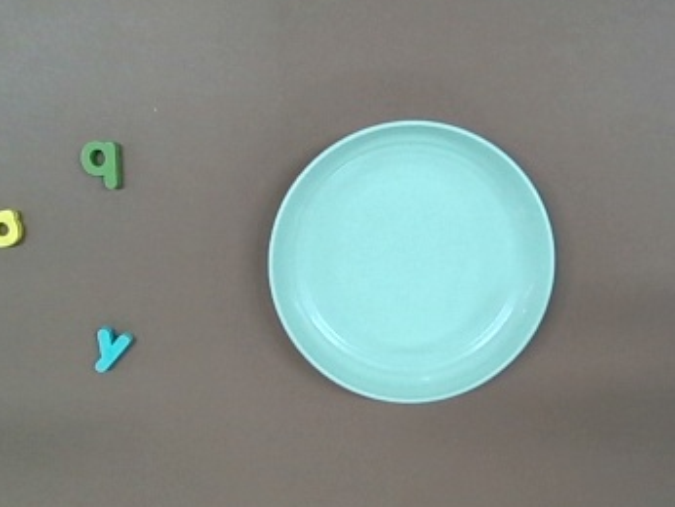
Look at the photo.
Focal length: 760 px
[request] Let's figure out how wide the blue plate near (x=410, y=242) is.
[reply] Approx. 8 in.
